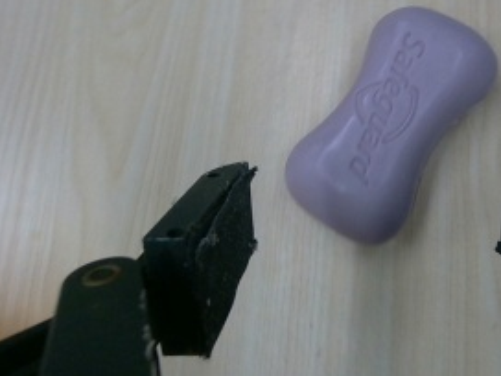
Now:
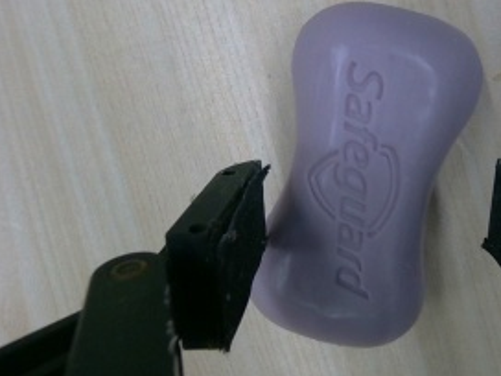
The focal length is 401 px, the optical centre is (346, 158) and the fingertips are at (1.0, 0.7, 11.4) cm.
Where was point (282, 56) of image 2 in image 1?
[365, 38]
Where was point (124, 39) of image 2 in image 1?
[270, 4]
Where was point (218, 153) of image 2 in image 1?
[298, 89]
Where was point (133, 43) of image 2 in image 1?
[275, 8]
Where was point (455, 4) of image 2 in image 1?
[495, 39]
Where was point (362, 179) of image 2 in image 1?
[390, 104]
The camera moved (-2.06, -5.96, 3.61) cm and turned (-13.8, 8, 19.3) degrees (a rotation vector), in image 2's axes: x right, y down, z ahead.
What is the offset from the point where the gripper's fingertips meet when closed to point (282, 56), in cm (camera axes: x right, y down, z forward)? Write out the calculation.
Match in image 1: (365, 38)
Lens distortion: small
With the camera's turn undone = (365, 38) rotated by (13.8, -8, -19.3) degrees = (245, -68)
Shift in y = -68 − 56 = -124 px
Pixels from centre = -68 − 158 = -226 px
Depth = (focal length × move down − pixels from centre × move ahead) / shift = (401 × (-5.96) − (-226) × 3.61) / (-124) = (-2389.96 − (-815.86)) / (-124) = -1574.1 / (-124) = 12.7 cm
Right of the camera = (x − centre x) × depth / focal length = (282 − 346) × 12.7 / 401 = -2.0 cm
Down from the camera = (y − centre y) × depth / focal length = (56 − 158) × 12.7 / 401 = -3.2 cm
Offset = (right, down, depth) − fingertips = (-2.0, -3.2, 12.7) − (1.0, 0.7, 11.4) = (-3.0, -3.9, 1.3) cm
Would the fingertips close on that exact spot? no
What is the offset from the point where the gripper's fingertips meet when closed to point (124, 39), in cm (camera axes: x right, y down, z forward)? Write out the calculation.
Match in image 1: (270, 4)
Lens distortion: small
With the camera's turn undone = (270, 4) rotated by (13.8, -8, -19.3) degrees = (122, -78)
Shift in y = -78 − 39 = -117 px
Pixels from centre = -78 − 158 = -236 px
Depth = (focal length × move down − pixels from centre × move ahead) / shift = (401 × (-5.96) − (-236) × 3.61) / (-117) = (-2389.96 − (-851.96)) / (-117) = -1538 / (-117) = 13.1 cm
Right of the camera = (x − centre x) × depth / focal length = (124 − 346) × 13.1 / 401 = -7.3 cm
Down from the camera = (y − centre y) × depth / focal length = (39 − 158) × 13.1 / 401 = -3.9 cm
Offset = (right, down, depth) − fingertips = (-7.3, -3.9, 13.1) − (1.0, 0.7, 11.4) = (-8.3, -4.6, 1.7) cm
Would the fingertips close on that exact spot? no
